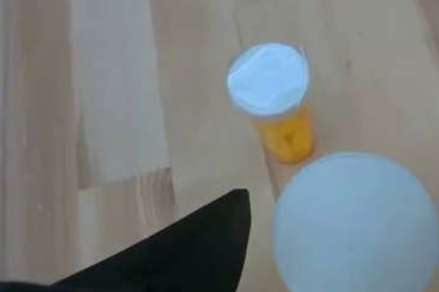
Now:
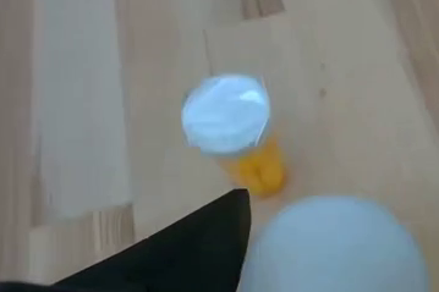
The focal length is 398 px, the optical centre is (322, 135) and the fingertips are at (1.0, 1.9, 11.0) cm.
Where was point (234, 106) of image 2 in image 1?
[275, 72]
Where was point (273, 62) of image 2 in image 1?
[299, 35]
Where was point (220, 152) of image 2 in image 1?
[260, 115]
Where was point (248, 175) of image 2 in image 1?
[280, 141]
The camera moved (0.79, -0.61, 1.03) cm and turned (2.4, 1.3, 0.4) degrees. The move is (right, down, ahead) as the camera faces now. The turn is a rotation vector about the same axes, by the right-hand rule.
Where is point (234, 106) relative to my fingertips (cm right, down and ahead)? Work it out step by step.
Match in image 1: (275, 72)
Lens distortion: small
Without the rotation = (275, 72) rotated by (-2.4, -1.3, -0.4) degrees = (266, 89)
Disparity in x = 266 - 234 = 32 px
Pixels from centre = 266 - 322 = -56 px
Depth = (focal length × move right - pixels from centre × move ahead) / disparity = (398 × 0.79 - (-56) × 1.03) / 32 = (314.42 - (-57.68)) / 32 = 372.1 / 32 = 11.6 cm
Right of the camera = (x - centre x) × depth / focal length = (234 - 322) × 11.6 / 398 = -2.6 cm
Down from the camera = (y - centre y) × depth / focal length = (106 - 135) × 11.6 / 398 = -0.8 cm
From the fingertips = (right, down, depth) - fingertips = (-2.6, -0.8, 11.6) - (1.0, 1.9, 11.0) = (-3.6, -2.7, 0.6) cm
Would closing now pinch that exact spot? no
